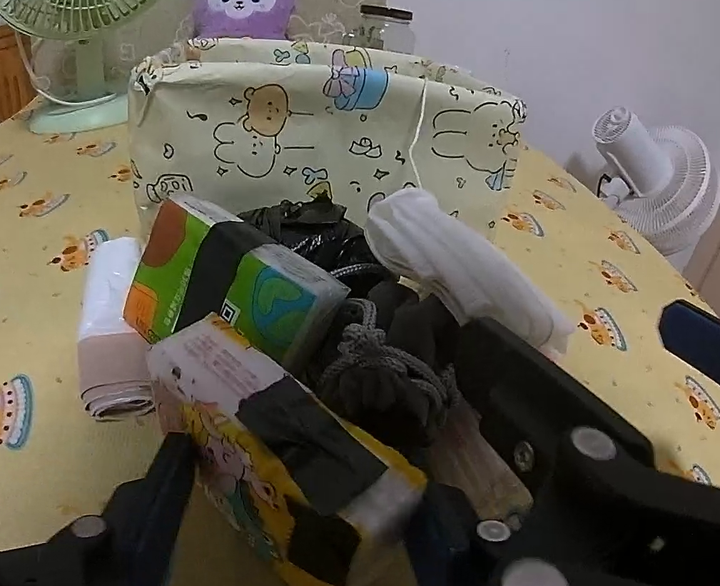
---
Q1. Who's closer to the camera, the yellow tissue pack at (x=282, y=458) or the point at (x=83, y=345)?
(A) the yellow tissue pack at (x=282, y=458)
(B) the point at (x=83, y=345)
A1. A

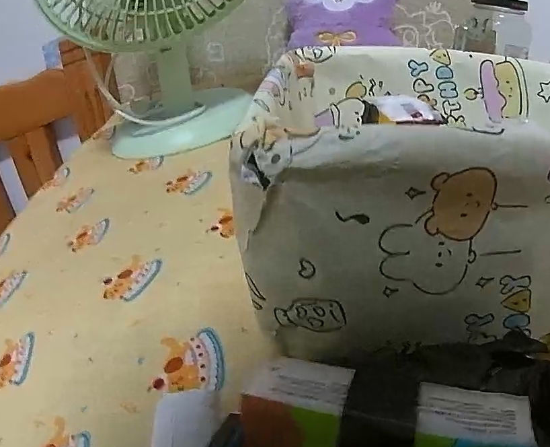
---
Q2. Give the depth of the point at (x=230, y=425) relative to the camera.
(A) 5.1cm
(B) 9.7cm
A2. B

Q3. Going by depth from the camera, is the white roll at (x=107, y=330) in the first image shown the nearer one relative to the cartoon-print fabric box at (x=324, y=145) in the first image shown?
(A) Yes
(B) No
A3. A

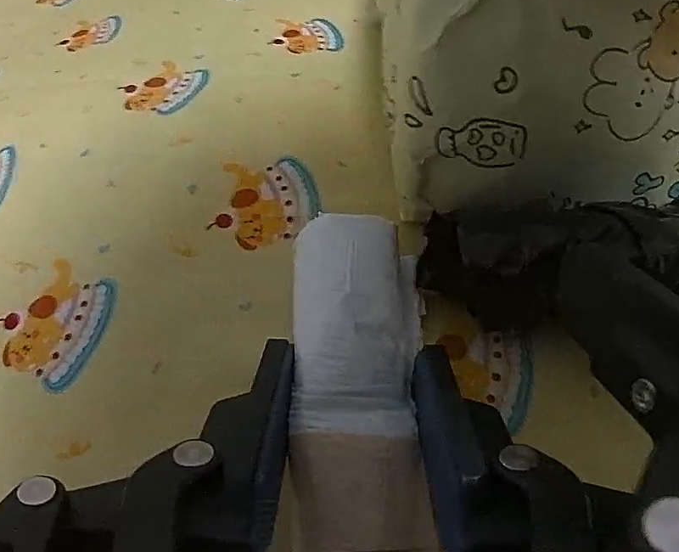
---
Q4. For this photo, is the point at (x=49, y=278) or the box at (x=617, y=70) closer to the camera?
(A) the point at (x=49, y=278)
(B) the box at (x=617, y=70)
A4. B

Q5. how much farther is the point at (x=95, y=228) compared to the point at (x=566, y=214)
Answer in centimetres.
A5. 3.1cm.

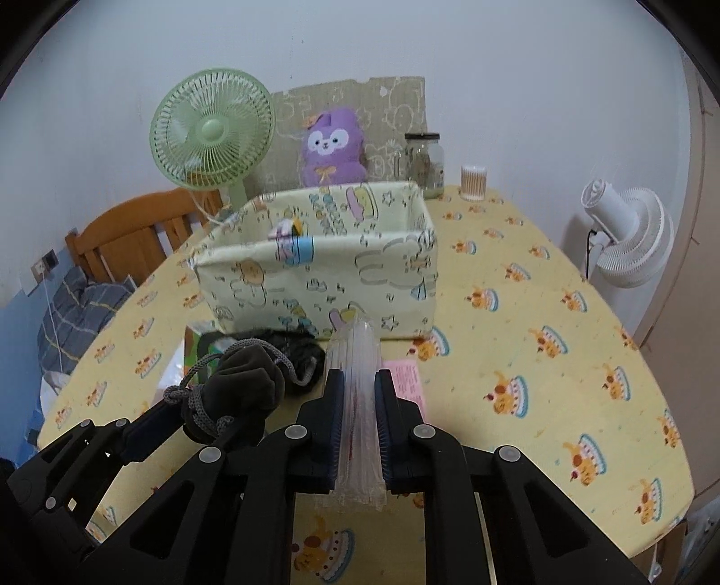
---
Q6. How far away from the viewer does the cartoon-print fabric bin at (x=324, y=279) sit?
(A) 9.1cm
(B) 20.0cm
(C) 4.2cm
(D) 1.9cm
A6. B

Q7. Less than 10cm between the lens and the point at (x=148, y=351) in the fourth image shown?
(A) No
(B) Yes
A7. A

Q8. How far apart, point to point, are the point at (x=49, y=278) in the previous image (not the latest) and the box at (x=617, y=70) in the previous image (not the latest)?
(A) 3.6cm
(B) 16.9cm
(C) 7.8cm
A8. B

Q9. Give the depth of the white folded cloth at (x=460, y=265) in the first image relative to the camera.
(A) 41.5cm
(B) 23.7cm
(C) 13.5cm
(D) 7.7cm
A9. C

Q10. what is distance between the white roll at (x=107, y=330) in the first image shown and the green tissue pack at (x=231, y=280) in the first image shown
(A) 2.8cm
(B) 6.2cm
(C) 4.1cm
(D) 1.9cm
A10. B

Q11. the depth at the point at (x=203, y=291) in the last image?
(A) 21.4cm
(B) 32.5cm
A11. A

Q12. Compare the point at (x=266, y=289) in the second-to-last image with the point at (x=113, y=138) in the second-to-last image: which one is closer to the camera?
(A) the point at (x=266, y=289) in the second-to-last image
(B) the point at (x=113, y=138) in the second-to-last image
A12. A

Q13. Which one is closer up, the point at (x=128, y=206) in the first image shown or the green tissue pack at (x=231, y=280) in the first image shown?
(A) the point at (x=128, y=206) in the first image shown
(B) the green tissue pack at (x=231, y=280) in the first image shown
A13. B

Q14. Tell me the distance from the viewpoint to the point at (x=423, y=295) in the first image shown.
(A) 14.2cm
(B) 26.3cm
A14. A

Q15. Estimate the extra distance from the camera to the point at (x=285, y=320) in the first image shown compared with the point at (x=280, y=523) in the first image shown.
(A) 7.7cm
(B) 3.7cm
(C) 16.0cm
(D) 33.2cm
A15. B

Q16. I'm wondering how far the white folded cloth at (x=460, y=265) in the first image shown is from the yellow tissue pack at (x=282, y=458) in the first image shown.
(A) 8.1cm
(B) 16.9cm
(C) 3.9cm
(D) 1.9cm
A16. A

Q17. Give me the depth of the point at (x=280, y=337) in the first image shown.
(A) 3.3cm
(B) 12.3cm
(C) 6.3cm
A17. B

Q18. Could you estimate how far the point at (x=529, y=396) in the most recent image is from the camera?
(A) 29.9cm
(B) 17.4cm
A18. B

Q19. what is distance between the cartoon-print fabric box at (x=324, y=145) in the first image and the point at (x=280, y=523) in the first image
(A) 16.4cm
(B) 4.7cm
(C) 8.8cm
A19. A

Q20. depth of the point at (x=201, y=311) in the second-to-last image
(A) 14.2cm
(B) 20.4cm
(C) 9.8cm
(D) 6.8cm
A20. A

